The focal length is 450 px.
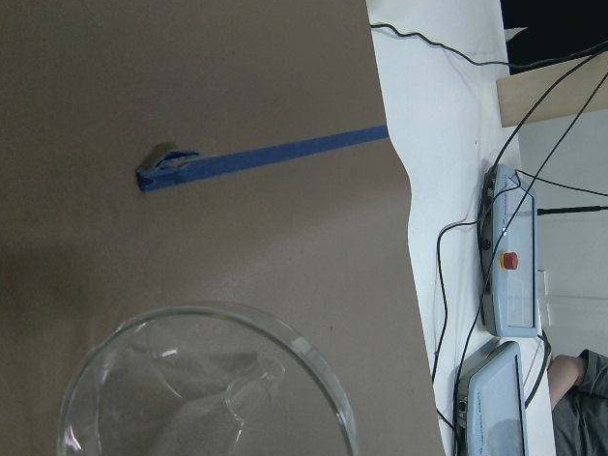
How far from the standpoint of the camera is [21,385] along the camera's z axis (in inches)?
6.54

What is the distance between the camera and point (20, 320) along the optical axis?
167 mm

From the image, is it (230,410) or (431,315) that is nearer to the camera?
(230,410)

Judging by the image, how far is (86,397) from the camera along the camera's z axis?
18.3cm

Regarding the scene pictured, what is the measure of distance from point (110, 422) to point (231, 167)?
0.439 feet

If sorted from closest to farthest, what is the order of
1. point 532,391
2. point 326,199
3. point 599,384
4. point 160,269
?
point 160,269 < point 326,199 < point 532,391 < point 599,384

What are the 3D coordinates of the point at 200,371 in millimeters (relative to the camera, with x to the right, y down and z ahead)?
(-48, 66, 206)

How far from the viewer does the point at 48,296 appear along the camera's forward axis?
0.17 metres

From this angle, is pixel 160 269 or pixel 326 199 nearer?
pixel 160 269

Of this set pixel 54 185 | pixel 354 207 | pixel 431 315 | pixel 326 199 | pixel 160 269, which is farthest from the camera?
pixel 431 315

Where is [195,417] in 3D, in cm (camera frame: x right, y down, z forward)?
(-4.8, 8.5, 20.0)

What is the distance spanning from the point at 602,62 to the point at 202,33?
2.527 feet

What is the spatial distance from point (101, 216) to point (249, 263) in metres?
0.08

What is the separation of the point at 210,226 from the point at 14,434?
0.385 ft

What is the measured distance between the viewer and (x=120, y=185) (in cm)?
19.8

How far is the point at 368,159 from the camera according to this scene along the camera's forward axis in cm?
33.5

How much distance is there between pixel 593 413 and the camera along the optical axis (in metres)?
1.28

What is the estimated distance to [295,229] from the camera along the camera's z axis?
27.7 cm

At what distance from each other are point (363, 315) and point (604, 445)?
4.384 feet

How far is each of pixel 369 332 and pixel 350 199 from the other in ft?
0.33

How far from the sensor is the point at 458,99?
72.2 cm

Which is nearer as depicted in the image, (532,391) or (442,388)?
(442,388)

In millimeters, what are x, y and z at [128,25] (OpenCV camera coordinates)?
(-80, -92, 204)
